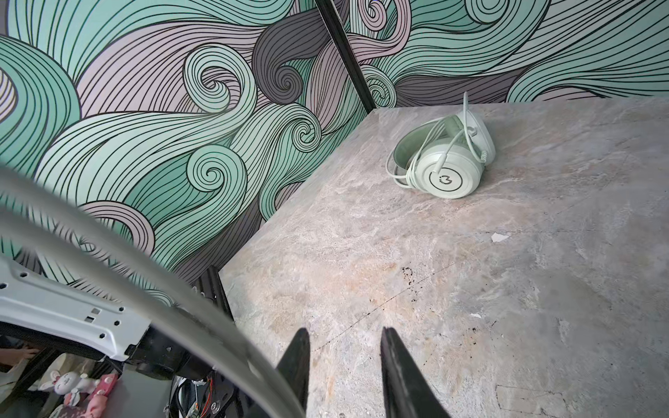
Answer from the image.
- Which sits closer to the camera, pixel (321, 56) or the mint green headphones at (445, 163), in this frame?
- the mint green headphones at (445, 163)
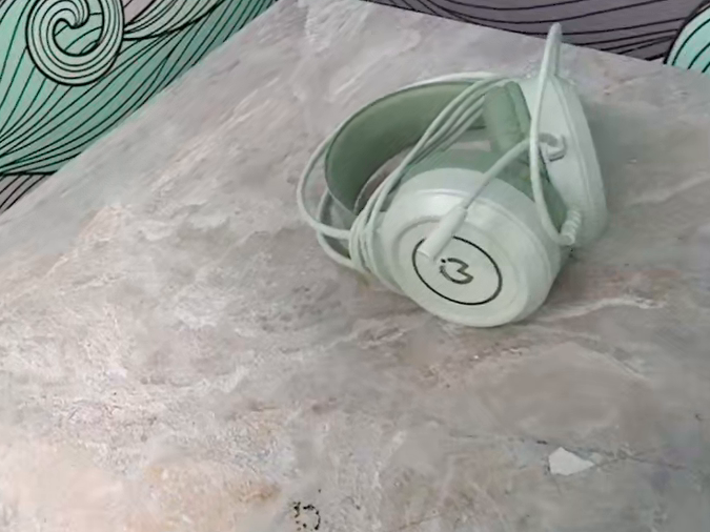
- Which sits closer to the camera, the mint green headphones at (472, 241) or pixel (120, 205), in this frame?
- the mint green headphones at (472, 241)
